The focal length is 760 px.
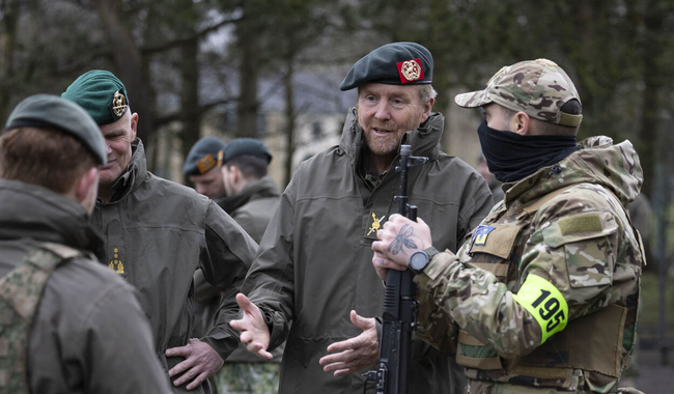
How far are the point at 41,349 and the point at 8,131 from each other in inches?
23.8

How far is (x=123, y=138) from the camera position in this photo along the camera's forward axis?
3328 mm

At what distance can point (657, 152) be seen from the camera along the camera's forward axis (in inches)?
568

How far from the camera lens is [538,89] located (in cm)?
278

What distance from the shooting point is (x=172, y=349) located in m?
3.24

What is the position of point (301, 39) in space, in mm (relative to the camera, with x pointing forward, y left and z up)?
(12492, 585, 2568)

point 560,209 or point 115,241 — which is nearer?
point 560,209

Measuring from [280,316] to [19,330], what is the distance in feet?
5.33

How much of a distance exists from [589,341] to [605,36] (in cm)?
951

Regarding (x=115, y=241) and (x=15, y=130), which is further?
(x=115, y=241)

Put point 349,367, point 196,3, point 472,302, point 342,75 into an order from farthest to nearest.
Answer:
point 342,75 → point 196,3 → point 349,367 → point 472,302

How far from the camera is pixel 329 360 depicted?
3.11 meters

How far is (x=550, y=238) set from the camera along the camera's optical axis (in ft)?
8.39

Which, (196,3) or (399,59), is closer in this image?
(399,59)

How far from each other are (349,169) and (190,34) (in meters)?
8.97

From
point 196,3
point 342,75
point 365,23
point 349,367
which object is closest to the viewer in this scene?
point 349,367

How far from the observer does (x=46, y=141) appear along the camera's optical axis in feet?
6.48

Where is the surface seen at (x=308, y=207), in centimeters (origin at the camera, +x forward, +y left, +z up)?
(355, 13, -5)

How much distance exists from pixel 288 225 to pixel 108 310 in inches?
69.0

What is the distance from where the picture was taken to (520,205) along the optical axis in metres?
2.86

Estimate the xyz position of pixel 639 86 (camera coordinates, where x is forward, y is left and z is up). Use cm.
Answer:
(1309, -518, 189)

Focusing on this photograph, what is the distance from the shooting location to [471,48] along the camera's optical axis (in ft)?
36.5

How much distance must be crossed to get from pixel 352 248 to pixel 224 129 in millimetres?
12535
